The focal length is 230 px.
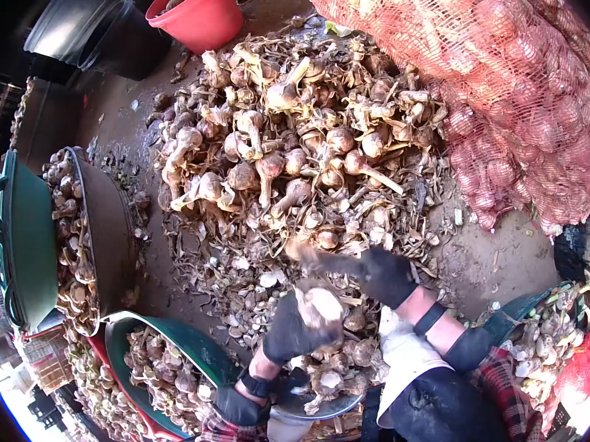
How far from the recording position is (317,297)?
261mm

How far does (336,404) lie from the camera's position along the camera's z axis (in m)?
0.42

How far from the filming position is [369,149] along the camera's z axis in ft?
1.32

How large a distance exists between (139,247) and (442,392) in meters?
0.81

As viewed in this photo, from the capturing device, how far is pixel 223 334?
1.913 feet

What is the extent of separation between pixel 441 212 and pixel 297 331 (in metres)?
0.42

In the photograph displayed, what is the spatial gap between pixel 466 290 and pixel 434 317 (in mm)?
252

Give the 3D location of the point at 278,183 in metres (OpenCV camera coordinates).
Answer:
(-0.038, -0.082, 0.497)

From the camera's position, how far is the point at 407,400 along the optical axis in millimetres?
180

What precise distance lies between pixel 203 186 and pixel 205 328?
0.41 m

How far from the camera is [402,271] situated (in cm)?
31.4

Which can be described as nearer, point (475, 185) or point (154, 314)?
point (475, 185)

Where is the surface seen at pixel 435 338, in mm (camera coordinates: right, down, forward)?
(214, 178, 262)

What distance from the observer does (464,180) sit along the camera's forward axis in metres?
0.38

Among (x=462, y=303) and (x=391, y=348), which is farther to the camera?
(x=462, y=303)

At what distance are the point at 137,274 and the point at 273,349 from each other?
605 millimetres

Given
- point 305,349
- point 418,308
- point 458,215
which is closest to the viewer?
point 305,349

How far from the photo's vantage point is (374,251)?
1.109 ft

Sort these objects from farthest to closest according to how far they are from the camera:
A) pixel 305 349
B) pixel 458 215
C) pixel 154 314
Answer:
pixel 154 314, pixel 458 215, pixel 305 349

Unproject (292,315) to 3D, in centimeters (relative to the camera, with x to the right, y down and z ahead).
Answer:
(-0.4, 11.3, 25.5)

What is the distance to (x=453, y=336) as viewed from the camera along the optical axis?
24.6 centimetres

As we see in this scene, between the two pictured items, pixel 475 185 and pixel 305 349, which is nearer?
pixel 305 349

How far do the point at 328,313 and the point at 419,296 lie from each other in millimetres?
166
